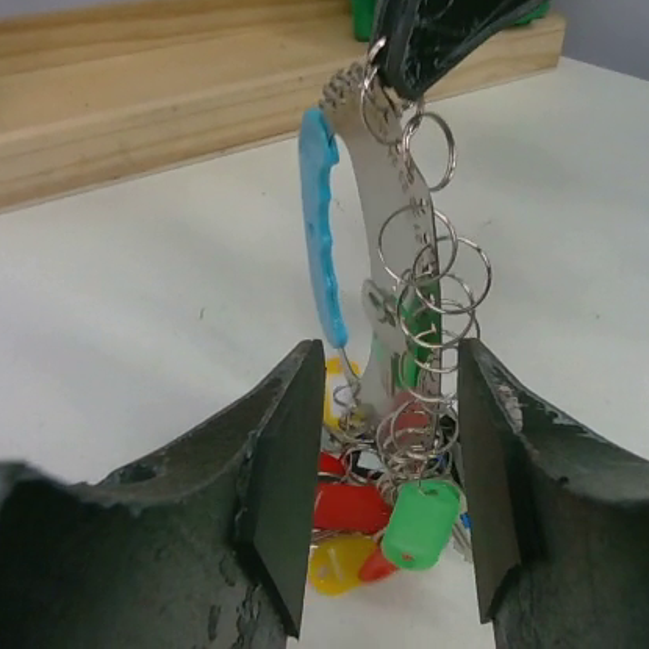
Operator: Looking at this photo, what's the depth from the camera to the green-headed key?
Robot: 211 mm
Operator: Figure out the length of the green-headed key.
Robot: 32 mm
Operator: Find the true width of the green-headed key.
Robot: 22 mm
